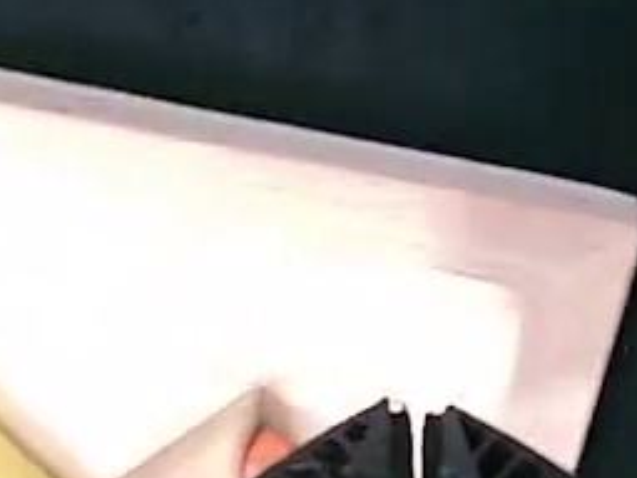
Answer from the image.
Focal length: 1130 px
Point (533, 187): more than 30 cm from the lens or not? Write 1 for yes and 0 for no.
0
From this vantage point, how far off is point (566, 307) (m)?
Maybe 0.135 m.
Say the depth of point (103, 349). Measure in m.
Point (103, 349) sits about 0.149 m away.
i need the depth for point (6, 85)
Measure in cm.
13.5 cm.
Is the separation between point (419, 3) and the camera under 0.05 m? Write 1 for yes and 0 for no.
0
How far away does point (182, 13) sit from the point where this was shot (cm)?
Looks like 13.0 cm.
